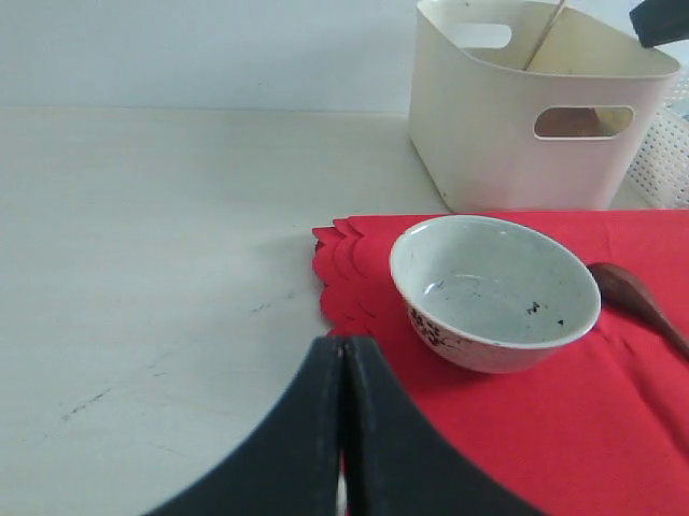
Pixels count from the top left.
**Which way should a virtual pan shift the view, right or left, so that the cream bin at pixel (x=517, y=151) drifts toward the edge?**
Left

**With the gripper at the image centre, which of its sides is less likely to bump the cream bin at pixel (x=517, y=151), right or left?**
Left

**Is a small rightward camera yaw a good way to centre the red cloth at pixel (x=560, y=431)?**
Yes

